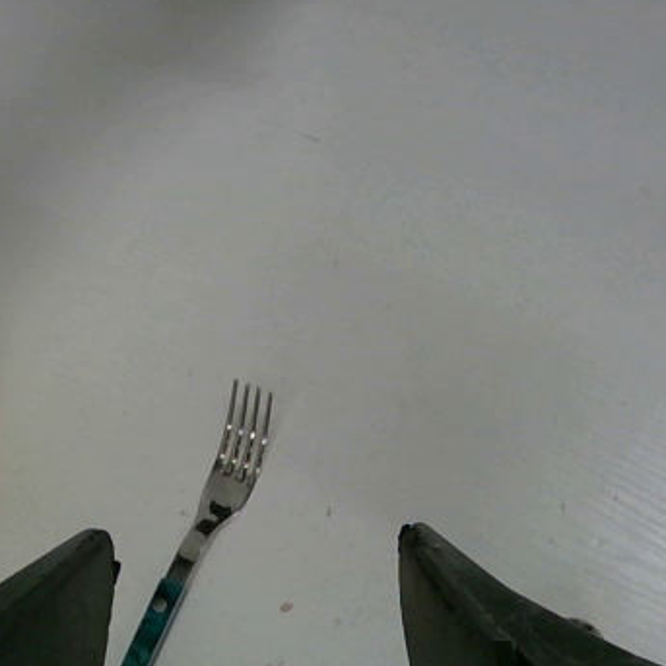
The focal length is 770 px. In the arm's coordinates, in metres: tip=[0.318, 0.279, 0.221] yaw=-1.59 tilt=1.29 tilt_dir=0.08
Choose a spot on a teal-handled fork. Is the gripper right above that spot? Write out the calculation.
Teal-handled fork: at (210, 499)
Where the gripper would land: (414, 663)
Gap right in the image: about -0.091 m
Gap up in the image: about 0.080 m
Image right, in the arm's axes = (cos(yaw), sin(yaw)) = (cos(-1.59), sin(-1.59)) = (-0.019, -1.000)
Image up, in the arm's axes = (-sin(yaw), cos(yaw)) = (1.000, -0.019)
Move = gap right * image right + gap up * image up = -0.091 * (-0.019, -1.000) + 0.080 * (1.000, -0.019) = (0.082, 0.089) m
Goal = tip + move = (0.318, 0.279) + (0.082, 0.089) = (0.400, 0.368) m
Length of the move = sqrt(0.082^2 + 0.089^2) = 0.121 m
Lined up (within 0.02 m)? 0.121 >= 0.02, so no
